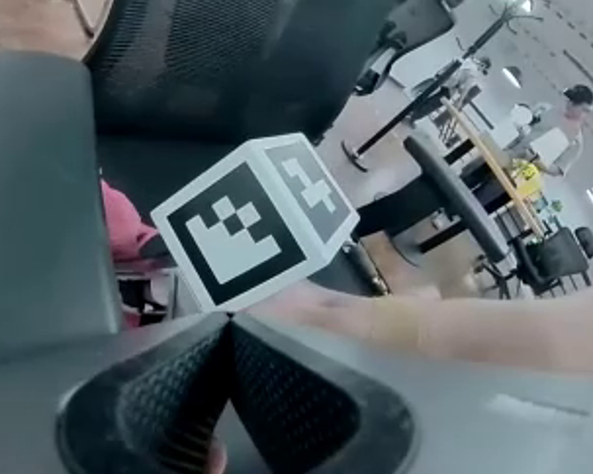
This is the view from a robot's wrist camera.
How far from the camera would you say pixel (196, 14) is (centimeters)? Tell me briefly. The camera sees pixel (196, 14) at a depth of 26.4 cm.
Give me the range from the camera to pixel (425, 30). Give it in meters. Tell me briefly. The estimated depth of pixel (425, 30) from the camera is 1.246 m.
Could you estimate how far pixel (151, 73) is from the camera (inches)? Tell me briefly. The camera sees pixel (151, 73) at a depth of 11.4 in.
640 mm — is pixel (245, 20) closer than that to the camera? Yes.
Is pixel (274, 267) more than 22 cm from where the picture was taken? No.
